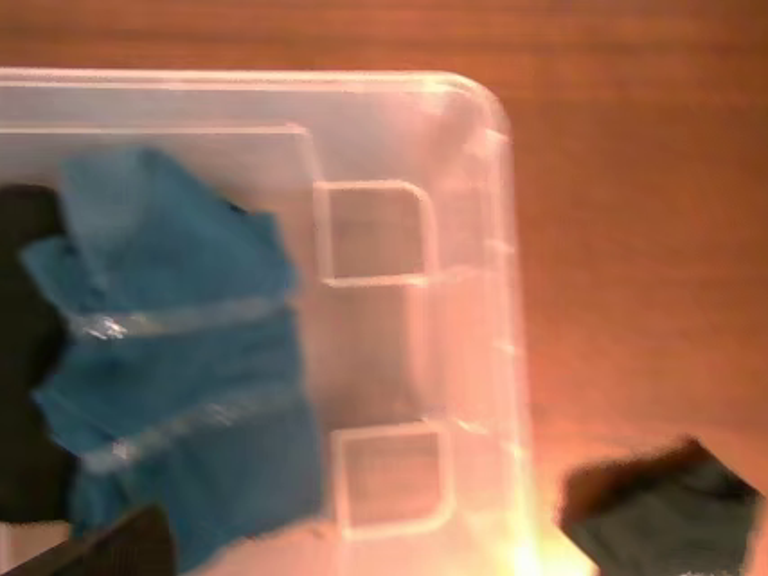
Input: State whether the gripper appears to the left or right of the black garment near (669, 533) in the photo.
[A] left
[B] right
Output: [A] left
Input: Which lateral direction increases the gripper's distance from the teal garment near (171, 396)?
[A] right
[B] left
Output: [A] right
Input: To reach the teal garment near (171, 396) in this image, which way should the black garment near (669, 533) go vertically?
[A] down
[B] up
Output: [B] up
